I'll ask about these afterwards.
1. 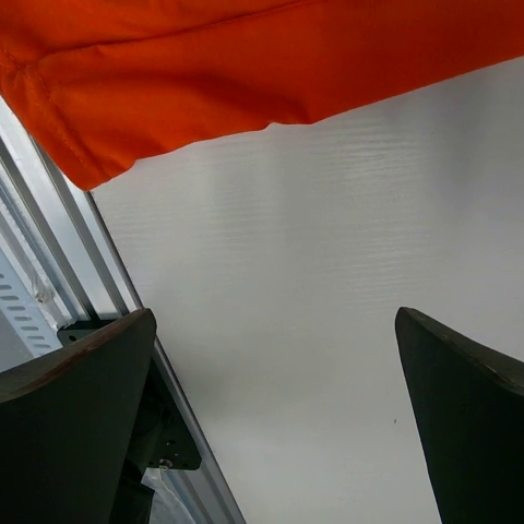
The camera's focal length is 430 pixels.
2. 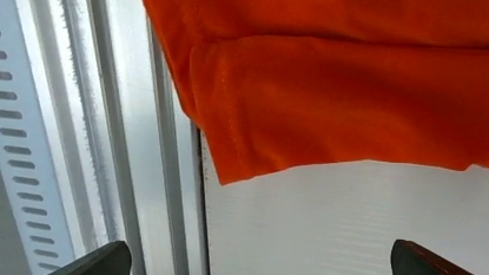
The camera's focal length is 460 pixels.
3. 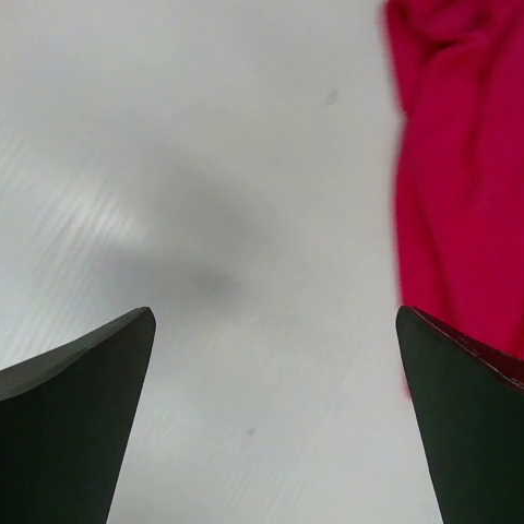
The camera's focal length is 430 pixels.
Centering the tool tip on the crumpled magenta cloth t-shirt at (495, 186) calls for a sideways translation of 16 cm to the right.
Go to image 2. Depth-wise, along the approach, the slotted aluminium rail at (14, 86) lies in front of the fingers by 12 cm.
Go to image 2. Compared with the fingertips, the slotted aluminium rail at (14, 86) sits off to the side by 13 cm to the left.
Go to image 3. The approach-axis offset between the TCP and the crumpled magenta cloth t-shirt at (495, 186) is 17 cm.
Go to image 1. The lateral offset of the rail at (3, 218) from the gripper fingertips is 19 cm to the left.
